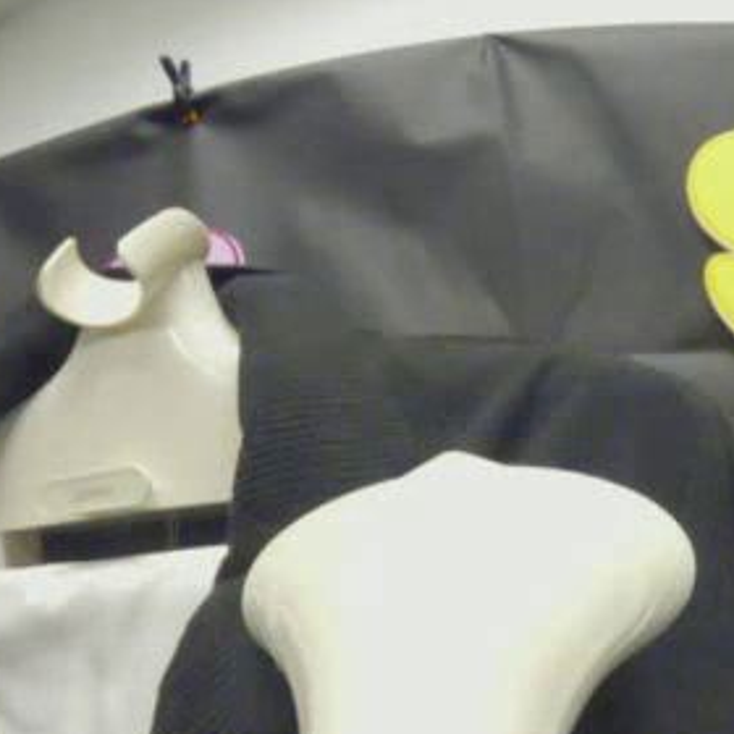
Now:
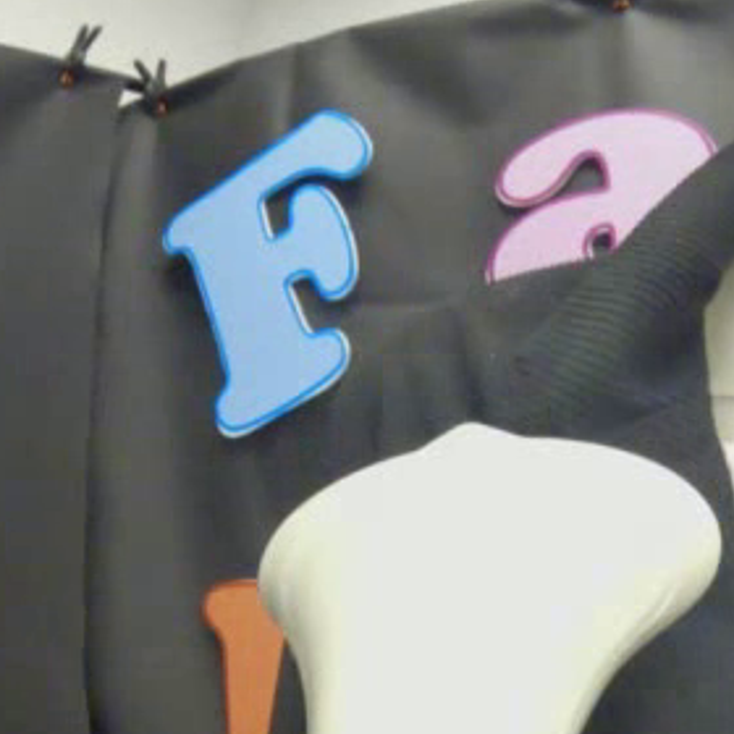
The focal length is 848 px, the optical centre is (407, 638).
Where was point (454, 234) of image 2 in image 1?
hidden
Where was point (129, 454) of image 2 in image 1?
out of view
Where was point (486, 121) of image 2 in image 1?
hidden
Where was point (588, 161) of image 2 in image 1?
hidden
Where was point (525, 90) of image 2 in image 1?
[101, 217]
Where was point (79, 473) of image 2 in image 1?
out of view
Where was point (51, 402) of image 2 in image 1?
out of view
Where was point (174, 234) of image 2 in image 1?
out of view
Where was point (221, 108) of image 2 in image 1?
out of view
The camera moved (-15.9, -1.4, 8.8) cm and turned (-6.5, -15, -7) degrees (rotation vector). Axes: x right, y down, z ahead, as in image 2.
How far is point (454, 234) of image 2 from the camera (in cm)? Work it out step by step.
In image 1: hidden, so can't triangulate
Depth ≈ 63.5 cm
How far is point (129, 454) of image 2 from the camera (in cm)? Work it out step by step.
In image 1: out of view, so can't triangulate
Depth ≈ 77.3 cm
